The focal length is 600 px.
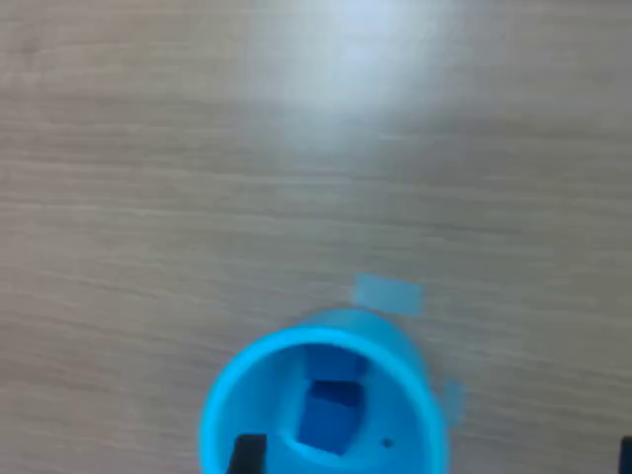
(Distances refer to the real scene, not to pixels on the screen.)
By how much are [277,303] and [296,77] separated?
0.376ft

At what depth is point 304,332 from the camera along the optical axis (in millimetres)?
236

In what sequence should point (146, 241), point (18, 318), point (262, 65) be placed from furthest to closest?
point (18, 318) → point (146, 241) → point (262, 65)

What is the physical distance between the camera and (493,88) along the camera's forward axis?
27.9 centimetres

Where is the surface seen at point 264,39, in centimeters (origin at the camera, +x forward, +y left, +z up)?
(29.6, 2.5, 9.8)

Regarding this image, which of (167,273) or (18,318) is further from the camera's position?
(18,318)

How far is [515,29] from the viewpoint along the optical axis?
0.897ft

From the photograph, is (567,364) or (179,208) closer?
(567,364)

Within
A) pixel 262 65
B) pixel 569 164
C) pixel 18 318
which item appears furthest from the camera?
pixel 18 318

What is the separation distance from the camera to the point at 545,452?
0.297 meters

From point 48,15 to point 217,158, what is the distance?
4.55 inches

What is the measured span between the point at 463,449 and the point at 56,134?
26.7 centimetres

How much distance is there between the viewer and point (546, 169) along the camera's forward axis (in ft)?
0.916

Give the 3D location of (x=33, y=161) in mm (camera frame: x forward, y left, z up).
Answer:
(330, 153, 42)

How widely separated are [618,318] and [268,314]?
0.168m

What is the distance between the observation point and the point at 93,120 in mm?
320

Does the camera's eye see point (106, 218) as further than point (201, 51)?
Yes

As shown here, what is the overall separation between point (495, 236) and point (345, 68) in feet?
0.353

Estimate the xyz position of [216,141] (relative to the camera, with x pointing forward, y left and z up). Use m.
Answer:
(0.308, 0.050, 0.050)

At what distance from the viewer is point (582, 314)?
28.5 centimetres

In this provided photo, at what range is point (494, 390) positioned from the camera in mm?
298

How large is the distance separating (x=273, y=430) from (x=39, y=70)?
224 millimetres

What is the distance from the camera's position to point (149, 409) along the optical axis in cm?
33.7
